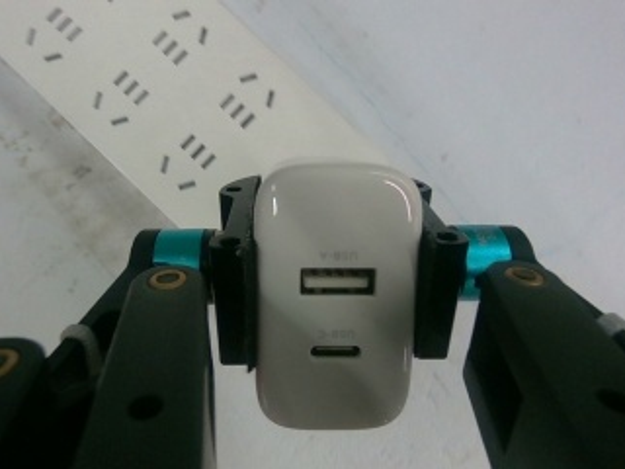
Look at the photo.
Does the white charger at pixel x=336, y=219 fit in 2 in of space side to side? yes
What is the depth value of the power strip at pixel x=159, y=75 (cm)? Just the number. 19
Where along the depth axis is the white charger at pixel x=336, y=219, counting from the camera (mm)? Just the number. 92
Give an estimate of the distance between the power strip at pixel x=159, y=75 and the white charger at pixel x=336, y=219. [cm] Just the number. 14
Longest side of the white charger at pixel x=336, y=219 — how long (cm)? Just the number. 6
